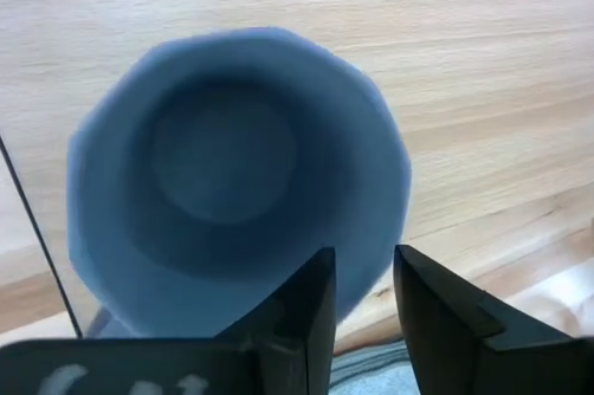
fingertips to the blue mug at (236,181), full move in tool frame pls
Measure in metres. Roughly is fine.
Left: 0.05 metres, up: 0.00 metres, forward: 0.07 metres.

